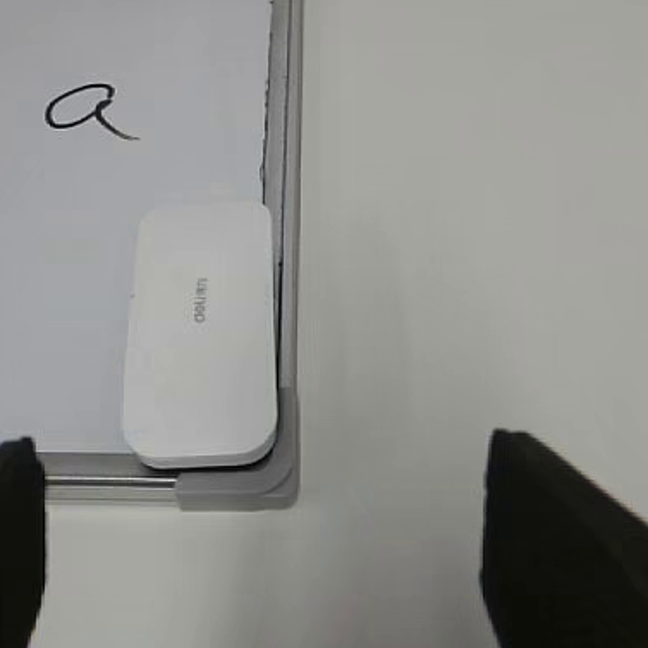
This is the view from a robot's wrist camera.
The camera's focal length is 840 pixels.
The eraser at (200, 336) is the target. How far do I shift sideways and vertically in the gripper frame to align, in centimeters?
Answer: Left by 2.1 cm; down by 7.7 cm.
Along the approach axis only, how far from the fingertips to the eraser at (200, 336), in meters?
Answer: 0.212 m.
